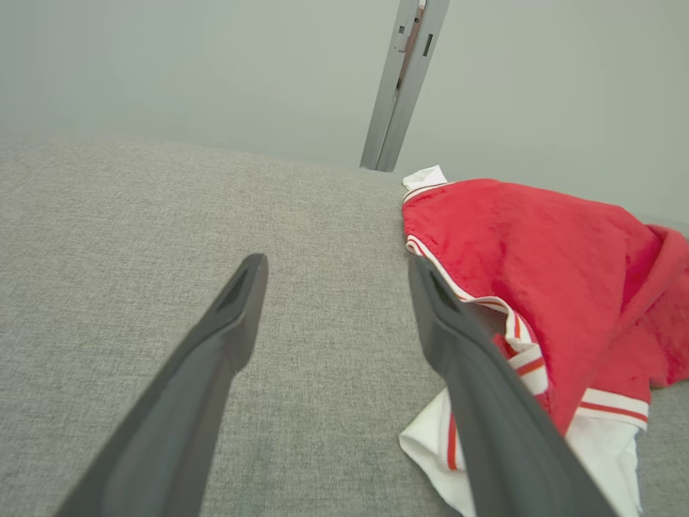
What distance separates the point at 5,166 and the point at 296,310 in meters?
0.285

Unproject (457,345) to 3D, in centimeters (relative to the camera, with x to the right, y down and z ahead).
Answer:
(2.4, 1.8, 7.6)

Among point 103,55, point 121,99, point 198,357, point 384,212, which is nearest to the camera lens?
point 198,357

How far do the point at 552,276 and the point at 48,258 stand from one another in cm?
31.2

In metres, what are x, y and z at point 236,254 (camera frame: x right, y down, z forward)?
(-0.074, -0.003, 0.235)

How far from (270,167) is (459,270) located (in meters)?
0.220

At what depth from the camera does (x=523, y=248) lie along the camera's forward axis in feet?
0.788

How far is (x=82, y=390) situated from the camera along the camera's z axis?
5.92 inches

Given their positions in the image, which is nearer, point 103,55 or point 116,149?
point 116,149

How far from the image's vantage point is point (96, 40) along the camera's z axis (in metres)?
0.529

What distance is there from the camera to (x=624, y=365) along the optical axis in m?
0.214

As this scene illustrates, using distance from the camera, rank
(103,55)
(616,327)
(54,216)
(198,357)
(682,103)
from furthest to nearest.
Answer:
1. (682,103)
2. (103,55)
3. (54,216)
4. (616,327)
5. (198,357)

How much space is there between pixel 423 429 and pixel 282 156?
0.616 metres

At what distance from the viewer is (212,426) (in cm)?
6.7

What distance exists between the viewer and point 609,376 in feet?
0.673

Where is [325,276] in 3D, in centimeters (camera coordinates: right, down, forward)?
(-1.3, 1.1, 23.7)

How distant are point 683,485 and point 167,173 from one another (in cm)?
40.8

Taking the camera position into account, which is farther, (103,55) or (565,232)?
(103,55)

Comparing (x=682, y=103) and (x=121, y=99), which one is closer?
(x=121, y=99)

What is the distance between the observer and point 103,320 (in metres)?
0.177

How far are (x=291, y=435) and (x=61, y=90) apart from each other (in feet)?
2.411

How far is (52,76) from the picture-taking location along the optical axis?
55.2 centimetres

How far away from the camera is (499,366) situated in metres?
0.070
